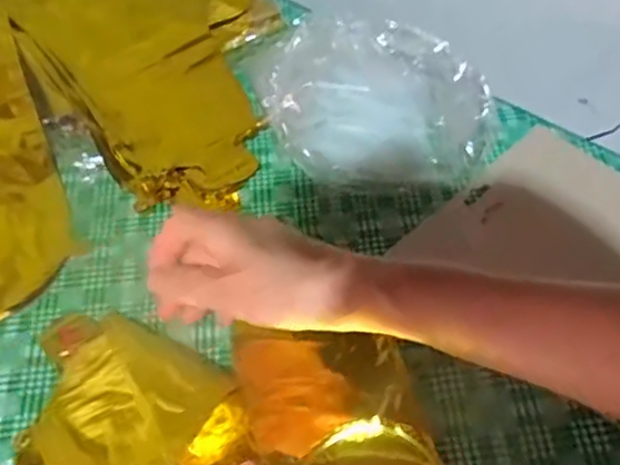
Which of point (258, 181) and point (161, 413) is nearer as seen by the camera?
point (161, 413)

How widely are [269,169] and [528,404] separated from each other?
274mm

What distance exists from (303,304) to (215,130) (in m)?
0.267

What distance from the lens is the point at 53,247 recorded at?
54.3cm

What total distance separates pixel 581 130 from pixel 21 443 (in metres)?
0.618

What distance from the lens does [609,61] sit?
27.22 inches

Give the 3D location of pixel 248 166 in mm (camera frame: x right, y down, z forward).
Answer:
(-50, -55, 581)

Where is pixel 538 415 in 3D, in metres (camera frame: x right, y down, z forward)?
(0.147, 0.118, 0.441)

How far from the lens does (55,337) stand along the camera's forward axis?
0.500 meters

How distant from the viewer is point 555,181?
0.550m

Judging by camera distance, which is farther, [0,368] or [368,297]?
[0,368]

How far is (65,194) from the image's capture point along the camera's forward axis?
0.571 metres

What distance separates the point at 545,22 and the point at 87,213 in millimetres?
471

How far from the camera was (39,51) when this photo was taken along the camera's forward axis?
2.161 ft

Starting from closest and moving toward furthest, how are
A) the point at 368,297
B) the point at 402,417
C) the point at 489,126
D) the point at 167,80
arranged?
the point at 368,297
the point at 402,417
the point at 489,126
the point at 167,80

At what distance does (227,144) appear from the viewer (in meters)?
0.594

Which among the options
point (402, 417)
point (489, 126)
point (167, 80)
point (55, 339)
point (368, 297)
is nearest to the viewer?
point (368, 297)

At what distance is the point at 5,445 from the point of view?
0.454 m

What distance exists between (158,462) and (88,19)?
1.880ft

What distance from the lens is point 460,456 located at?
0.428 m

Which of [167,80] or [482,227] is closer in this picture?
[482,227]

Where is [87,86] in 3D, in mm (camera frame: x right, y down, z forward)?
(-195, -128, 626)

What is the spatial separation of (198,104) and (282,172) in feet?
0.348
